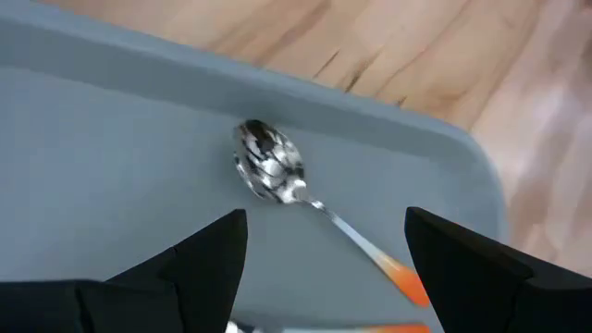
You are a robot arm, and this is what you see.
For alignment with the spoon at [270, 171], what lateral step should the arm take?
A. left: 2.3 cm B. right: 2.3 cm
A.
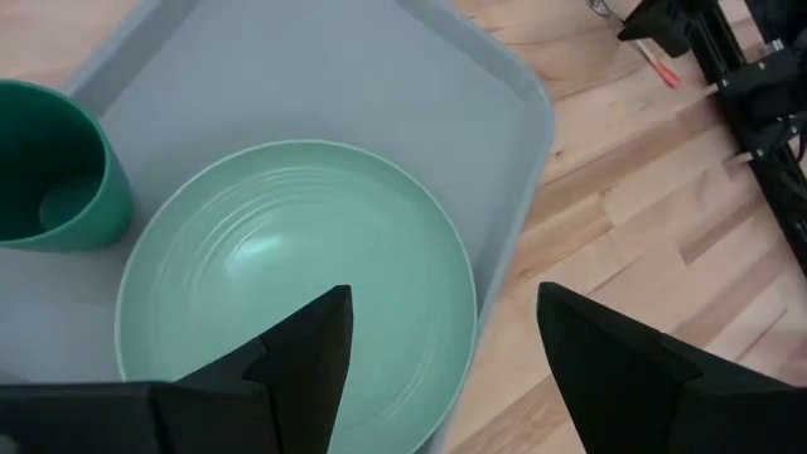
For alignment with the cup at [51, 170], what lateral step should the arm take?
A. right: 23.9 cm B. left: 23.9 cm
B.
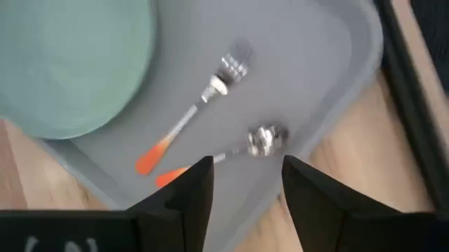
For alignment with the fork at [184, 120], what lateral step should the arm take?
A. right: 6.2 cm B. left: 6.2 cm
B.
